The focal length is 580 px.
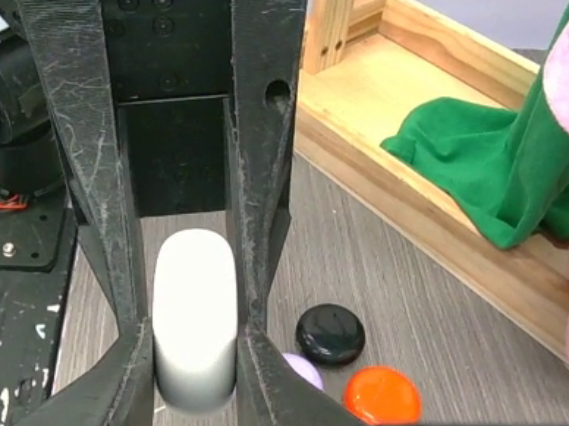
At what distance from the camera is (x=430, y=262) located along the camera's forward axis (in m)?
0.49

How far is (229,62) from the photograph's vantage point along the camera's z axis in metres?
0.18

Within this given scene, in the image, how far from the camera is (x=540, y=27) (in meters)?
0.79

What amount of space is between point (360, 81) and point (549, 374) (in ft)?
1.15

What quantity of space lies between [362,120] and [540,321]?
258 millimetres

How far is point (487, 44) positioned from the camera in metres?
0.63

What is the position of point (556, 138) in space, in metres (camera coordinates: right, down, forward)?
(0.156, -0.042, 0.362)

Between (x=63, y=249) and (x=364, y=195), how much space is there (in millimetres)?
260

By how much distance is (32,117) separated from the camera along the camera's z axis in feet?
1.28

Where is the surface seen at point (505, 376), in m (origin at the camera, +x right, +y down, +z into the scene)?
(0.156, 0.117, 0.423)

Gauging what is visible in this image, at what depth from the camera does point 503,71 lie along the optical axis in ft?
2.04

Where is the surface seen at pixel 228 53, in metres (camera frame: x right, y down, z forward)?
(-0.018, -0.048, 0.180)

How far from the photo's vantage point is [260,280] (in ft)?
0.53

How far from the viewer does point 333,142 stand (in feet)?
1.70

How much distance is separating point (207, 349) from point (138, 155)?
0.303ft

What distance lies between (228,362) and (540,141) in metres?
0.31

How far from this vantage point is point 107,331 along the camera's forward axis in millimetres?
401

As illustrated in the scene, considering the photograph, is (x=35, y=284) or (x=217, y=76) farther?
(x=35, y=284)

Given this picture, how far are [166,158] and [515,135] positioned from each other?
37.4 cm

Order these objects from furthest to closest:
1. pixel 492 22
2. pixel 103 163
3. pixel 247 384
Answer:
pixel 492 22
pixel 103 163
pixel 247 384

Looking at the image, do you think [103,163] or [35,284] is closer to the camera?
[103,163]

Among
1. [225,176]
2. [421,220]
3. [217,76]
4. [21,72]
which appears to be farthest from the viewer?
[421,220]

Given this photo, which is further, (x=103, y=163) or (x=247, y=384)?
(x=103, y=163)
